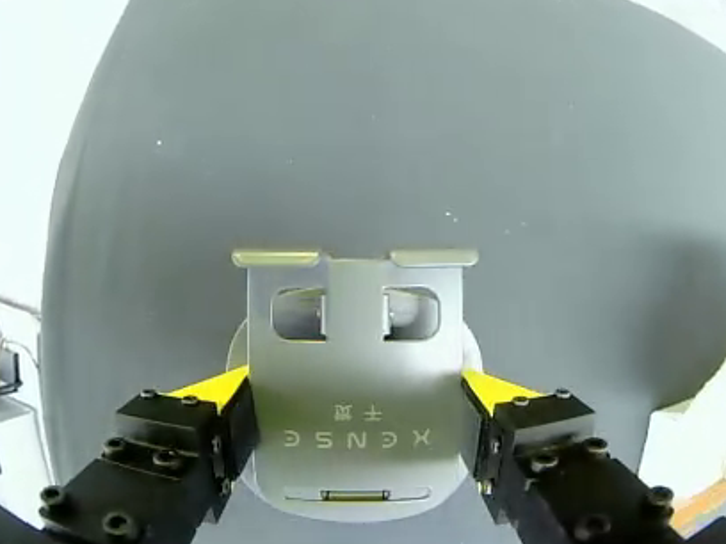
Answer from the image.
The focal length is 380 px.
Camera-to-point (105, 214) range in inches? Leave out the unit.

9.2

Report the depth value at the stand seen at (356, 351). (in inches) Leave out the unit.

3.9

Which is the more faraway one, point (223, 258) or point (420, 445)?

point (223, 258)

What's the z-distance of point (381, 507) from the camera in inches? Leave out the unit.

4.1

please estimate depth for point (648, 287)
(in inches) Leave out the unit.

9.8

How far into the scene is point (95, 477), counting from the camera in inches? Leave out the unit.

2.1

